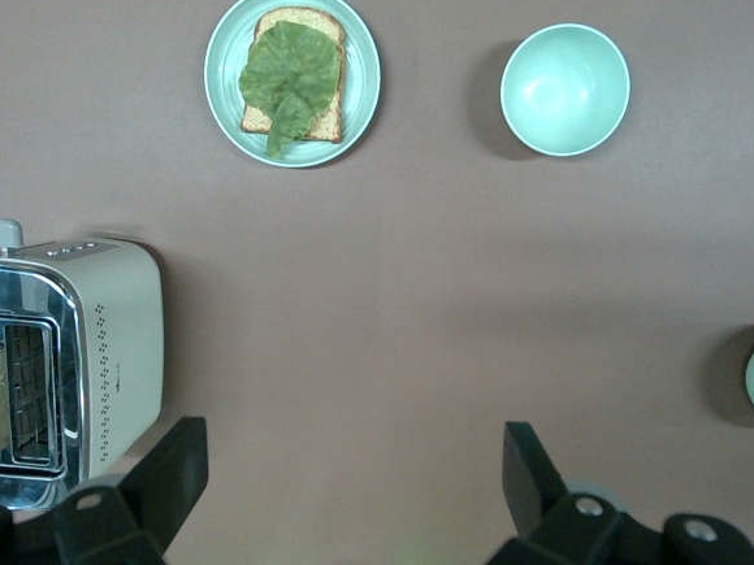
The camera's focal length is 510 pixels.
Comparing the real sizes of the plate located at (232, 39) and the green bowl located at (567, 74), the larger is the plate.
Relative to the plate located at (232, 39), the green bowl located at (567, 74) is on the right in the image.
